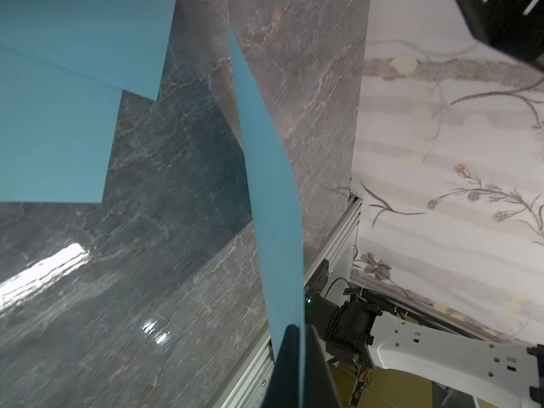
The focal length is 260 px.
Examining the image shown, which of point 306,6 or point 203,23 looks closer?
point 203,23

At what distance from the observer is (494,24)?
147 mm

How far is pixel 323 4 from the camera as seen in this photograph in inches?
11.02

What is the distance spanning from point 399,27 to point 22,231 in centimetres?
55.7

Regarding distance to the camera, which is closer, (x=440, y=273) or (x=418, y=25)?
(x=418, y=25)

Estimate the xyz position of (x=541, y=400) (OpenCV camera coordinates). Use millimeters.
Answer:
(276, 188, 239)

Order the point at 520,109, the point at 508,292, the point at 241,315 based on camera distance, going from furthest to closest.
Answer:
the point at 508,292, the point at 520,109, the point at 241,315

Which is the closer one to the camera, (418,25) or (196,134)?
(196,134)

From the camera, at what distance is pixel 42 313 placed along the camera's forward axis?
0.502 feet

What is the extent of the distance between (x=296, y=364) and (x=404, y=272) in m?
0.758

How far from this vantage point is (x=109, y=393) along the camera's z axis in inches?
8.08

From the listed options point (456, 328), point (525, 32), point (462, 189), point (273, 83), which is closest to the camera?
point (525, 32)

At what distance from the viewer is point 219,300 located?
0.285 m

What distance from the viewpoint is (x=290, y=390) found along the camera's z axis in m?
0.062

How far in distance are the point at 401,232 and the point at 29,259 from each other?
2.272 feet

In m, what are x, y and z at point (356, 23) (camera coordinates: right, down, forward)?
(0.125, -0.251, 0.359)

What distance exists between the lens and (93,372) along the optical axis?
0.189m

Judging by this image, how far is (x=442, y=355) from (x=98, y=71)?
1.431ft

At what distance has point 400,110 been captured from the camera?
50.3cm

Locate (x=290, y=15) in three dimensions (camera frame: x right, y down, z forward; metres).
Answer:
(0.019, -0.171, 0.241)

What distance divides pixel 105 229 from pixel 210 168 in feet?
0.273

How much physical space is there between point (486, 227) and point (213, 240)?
23.21 inches

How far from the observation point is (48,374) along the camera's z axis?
16.6 centimetres
